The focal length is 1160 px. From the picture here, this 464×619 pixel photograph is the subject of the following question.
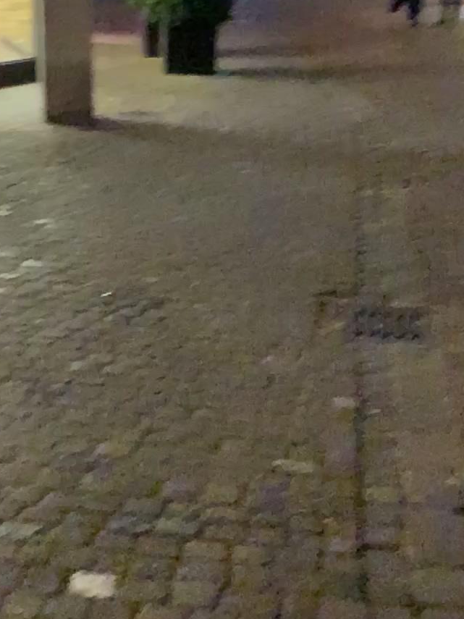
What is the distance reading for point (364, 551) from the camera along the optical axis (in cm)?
266

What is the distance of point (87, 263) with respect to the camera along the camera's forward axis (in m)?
4.70

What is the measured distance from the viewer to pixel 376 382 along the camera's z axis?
11.9 feet

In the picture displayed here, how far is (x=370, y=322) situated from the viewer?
4.17 meters

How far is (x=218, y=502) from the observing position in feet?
9.36

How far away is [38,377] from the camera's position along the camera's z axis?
3.53 m

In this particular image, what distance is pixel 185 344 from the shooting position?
153 inches

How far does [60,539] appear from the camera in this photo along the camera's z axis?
8.60 feet

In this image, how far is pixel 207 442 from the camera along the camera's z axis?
3171 mm
